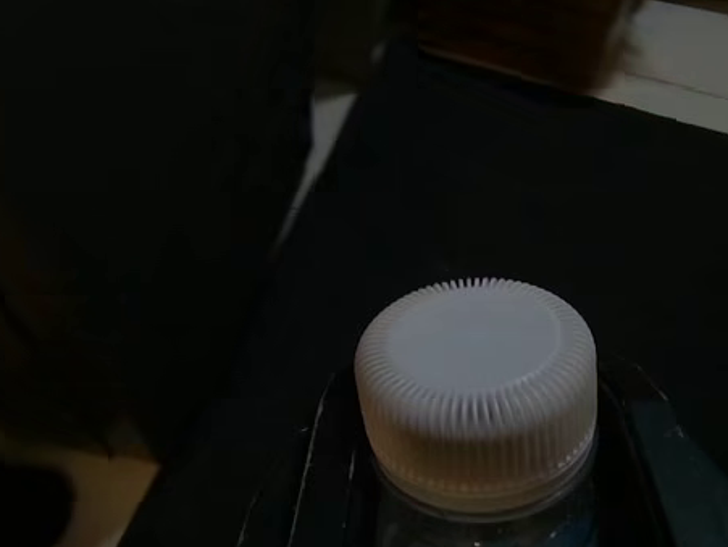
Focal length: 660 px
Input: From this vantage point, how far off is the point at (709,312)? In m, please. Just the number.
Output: 0.866
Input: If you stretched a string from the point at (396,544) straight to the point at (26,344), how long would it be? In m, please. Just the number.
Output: 0.502
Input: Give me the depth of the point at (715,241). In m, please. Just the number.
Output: 0.936
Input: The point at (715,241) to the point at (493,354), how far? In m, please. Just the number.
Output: 1.005
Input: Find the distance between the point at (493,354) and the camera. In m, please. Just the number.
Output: 0.073
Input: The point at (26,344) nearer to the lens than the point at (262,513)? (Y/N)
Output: N.
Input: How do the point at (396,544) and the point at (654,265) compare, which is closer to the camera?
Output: point at (396,544)
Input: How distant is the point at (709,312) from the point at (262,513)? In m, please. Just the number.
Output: 0.933
